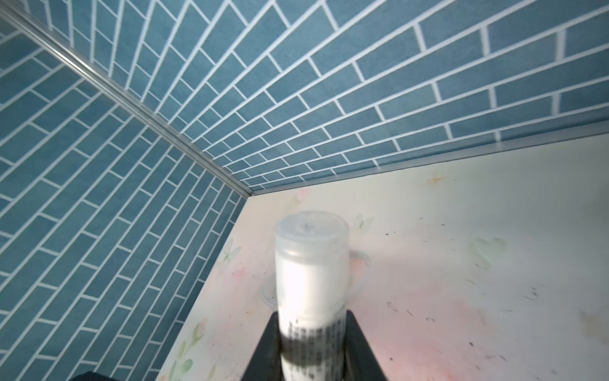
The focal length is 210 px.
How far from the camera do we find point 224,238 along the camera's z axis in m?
0.815

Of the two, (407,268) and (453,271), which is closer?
(453,271)

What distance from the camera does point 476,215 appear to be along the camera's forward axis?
1.011 feet

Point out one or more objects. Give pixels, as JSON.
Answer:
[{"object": "white glue stick tube", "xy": [311, 264]}]

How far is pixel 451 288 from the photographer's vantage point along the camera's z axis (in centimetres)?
28.2

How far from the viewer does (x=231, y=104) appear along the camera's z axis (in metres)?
0.511

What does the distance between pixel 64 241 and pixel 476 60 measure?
0.899 meters

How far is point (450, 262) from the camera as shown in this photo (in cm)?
29.9

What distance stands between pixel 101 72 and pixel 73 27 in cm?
10.8

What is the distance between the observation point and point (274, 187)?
0.774m

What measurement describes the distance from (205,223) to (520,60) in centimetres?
84.6

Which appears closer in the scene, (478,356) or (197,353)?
(478,356)

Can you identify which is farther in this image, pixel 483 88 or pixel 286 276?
pixel 483 88

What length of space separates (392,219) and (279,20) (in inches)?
13.95

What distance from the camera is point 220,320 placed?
1.784 ft

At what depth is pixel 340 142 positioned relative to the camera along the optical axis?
1.612 ft

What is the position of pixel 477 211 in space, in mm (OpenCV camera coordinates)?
(242, 16, 311)

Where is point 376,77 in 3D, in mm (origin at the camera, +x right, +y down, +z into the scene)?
(107, -183, 343)
